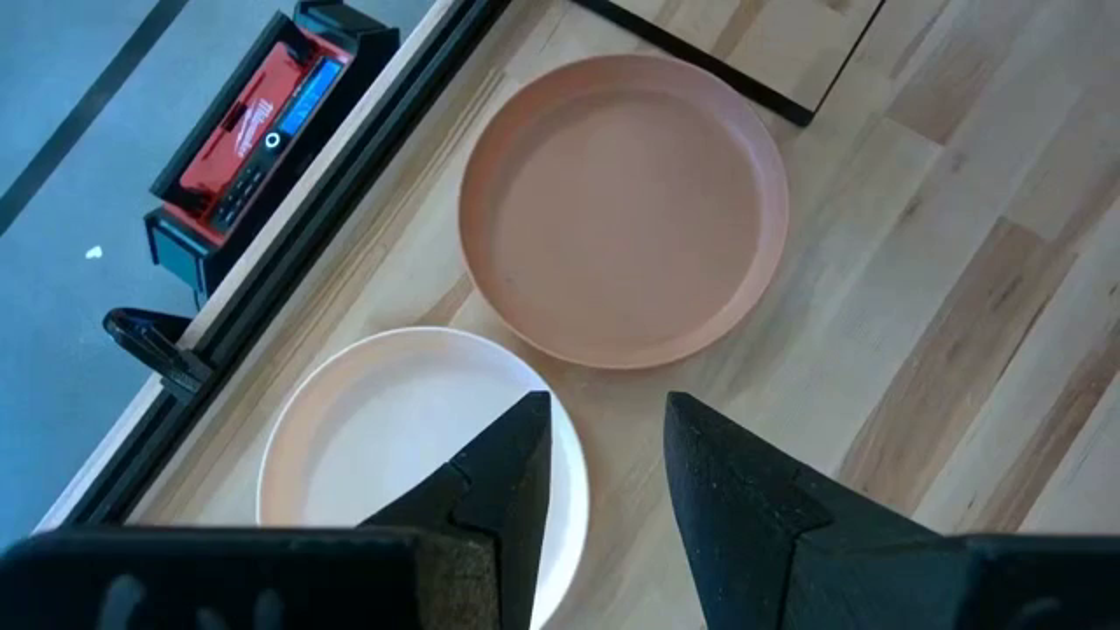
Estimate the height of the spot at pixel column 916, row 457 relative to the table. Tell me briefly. It's 0.00 meters up.
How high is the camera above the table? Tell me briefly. The camera is at 0.33 meters.
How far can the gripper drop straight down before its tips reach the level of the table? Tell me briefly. I'd estimate 0.21 meters.
